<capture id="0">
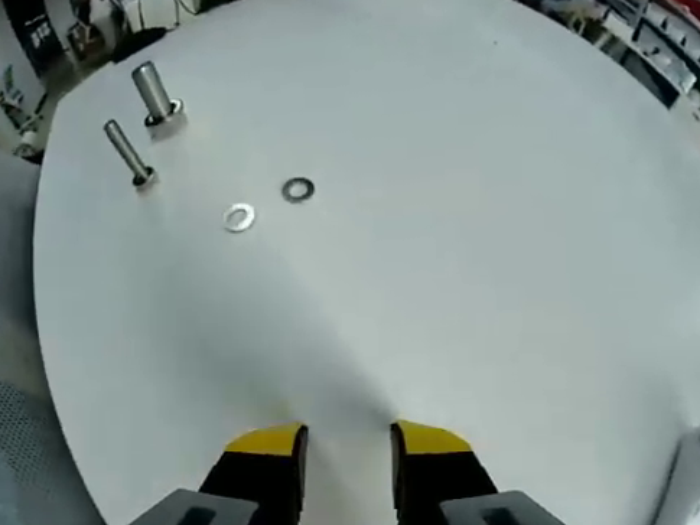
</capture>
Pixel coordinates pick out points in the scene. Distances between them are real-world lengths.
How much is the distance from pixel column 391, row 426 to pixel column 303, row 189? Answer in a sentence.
The 3D distance between pixel column 391, row 426 and pixel column 303, row 189 comes to 0.133 m.
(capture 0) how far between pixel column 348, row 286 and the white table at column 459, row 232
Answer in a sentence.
Measured in 3D, the distance from pixel column 348, row 286 to the white table at column 459, row 232 is 0.070 m.
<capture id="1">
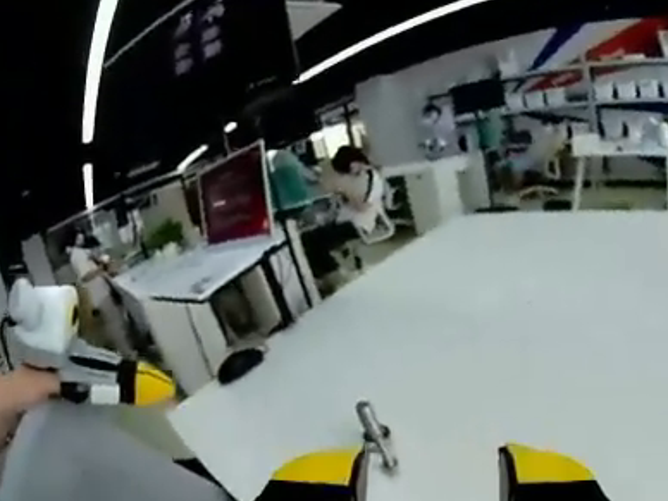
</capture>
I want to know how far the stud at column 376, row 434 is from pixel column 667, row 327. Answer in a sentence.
The Euclidean distance from the stud at column 376, row 434 to pixel column 667, row 327 measures 0.457 m.
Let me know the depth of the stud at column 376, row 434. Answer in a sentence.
The depth of the stud at column 376, row 434 is 0.383 m.
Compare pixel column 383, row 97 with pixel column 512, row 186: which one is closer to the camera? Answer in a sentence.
For pixel column 383, row 97 versus pixel column 512, row 186, closer to the camera is pixel column 512, row 186.
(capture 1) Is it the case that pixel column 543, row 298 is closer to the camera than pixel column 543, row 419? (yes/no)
no
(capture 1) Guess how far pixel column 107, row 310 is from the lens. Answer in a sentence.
The distance between the lens and pixel column 107, row 310 is 3.499 m.
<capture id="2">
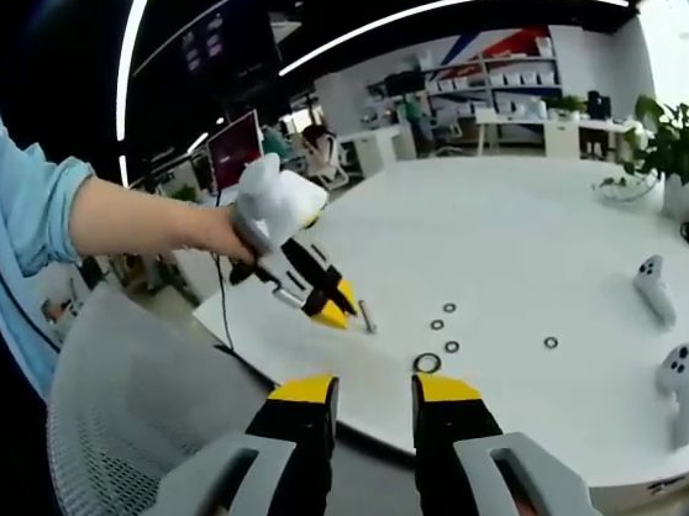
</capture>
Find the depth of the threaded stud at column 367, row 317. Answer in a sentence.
The threaded stud at column 367, row 317 sits 0.369 m from the camera.
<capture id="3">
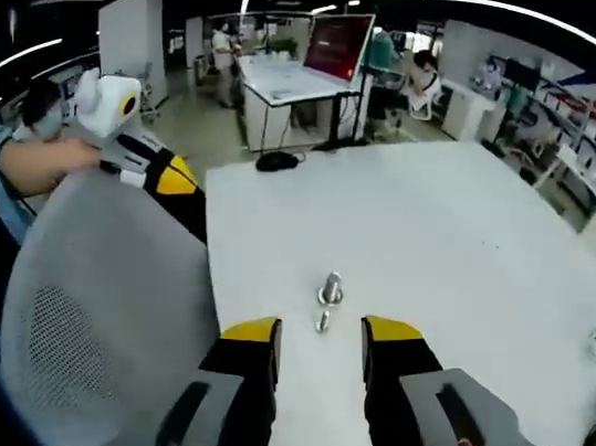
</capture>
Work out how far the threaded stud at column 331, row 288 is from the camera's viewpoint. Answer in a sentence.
Measured from the camera, the threaded stud at column 331, row 288 is 0.310 m away.
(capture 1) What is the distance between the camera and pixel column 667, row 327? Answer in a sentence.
From the lens, pixel column 667, row 327 is about 0.363 m away.
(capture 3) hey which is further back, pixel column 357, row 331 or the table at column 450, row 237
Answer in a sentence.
Of pixel column 357, row 331 and the table at column 450, row 237, the one with the larger depth is the table at column 450, row 237.
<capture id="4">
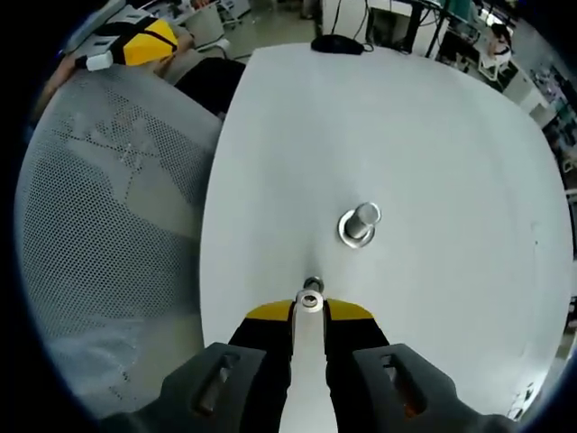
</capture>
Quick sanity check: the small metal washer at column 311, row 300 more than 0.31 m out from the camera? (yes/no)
no
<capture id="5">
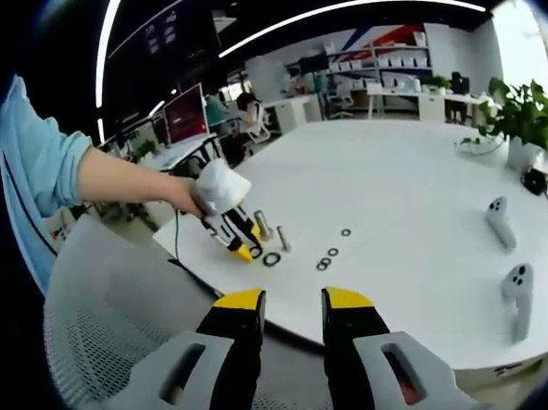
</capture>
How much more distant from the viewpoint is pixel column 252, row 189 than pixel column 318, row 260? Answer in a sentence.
Taking pixel column 318, row 260 as the reference, pixel column 252, row 189 is farther away by 0.310 m.
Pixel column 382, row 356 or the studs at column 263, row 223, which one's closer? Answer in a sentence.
Of the studs at column 263, row 223 and pixel column 382, row 356, nearest the camera position is pixel column 382, row 356.
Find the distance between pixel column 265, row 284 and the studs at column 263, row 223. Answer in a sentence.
Measured point to point, pixel column 265, row 284 and the studs at column 263, row 223 are 0.130 m apart.
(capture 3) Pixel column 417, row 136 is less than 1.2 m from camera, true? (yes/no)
no
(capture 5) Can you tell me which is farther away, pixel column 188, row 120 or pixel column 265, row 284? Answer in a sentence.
Between pixel column 265, row 284 and pixel column 188, row 120, the one that lies farther from the camera is pixel column 188, row 120.
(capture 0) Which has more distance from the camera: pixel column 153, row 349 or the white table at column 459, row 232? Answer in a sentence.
Of the pair the white table at column 459, row 232 and pixel column 153, row 349, the one farther out is the white table at column 459, row 232.
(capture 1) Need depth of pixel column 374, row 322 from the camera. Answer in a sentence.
The estimated depth of pixel column 374, row 322 from the camera is 0.716 m.
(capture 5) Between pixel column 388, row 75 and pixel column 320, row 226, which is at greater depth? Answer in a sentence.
From the camera's viewpoint, the farther of pixel column 388, row 75 and pixel column 320, row 226 is pixel column 388, row 75.
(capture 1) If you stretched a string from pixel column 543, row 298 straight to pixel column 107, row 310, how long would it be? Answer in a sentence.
The segment joining pixel column 543, row 298 and pixel column 107, row 310 has a length of 4.194 m.
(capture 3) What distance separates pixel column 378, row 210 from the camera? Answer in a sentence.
Seen from the camera, pixel column 378, row 210 lies at a depth of 0.496 m.
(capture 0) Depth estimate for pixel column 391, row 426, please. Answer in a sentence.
From where the picture was taken, pixel column 391, row 426 is about 0.110 m away.
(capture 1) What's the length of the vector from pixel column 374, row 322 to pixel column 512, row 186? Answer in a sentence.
The straight-line distance between pixel column 374, row 322 and pixel column 512, row 186 is 4.302 m.
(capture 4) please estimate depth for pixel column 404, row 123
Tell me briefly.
Pixel column 404, row 123 is at a depth of 0.224 m.
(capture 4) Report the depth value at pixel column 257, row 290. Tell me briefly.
Pixel column 257, row 290 sits 0.184 m from the camera.
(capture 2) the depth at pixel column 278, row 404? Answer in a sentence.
As far as I can tell, pixel column 278, row 404 is 0.082 m from the camera.
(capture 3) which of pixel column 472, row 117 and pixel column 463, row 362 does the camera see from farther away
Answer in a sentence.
Comparing pixel column 463, row 362 and pixel column 472, row 117, the more distant object is pixel column 472, row 117.
